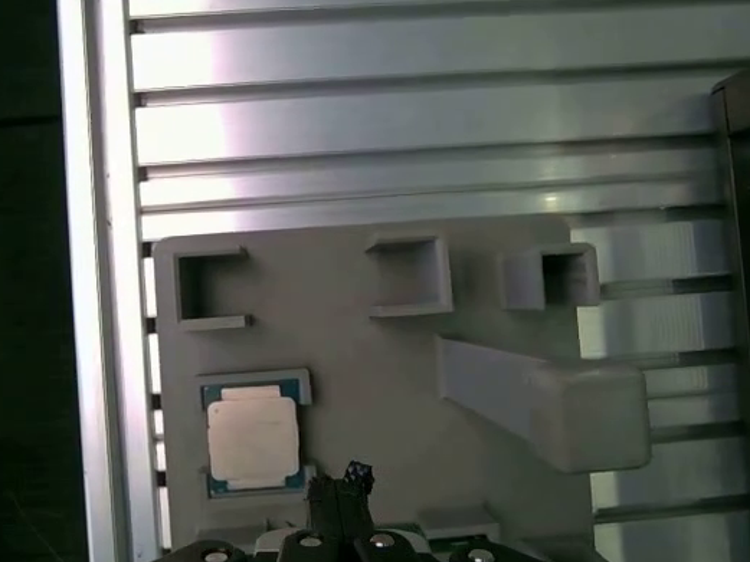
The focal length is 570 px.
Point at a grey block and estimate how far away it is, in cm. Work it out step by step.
Pixel: (579, 413)
Endpoints: (535, 452), (549, 361)
Size in the image = √((549 - 535)² + (452 - 361)²) = 92 px
Real size ≈ 2.7 cm
Distance = focal length × real size / size in the image = 570 × 2.7 / 92 = 16.7 cm
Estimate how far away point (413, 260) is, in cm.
29.5
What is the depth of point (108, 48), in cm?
30.2
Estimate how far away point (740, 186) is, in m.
0.293
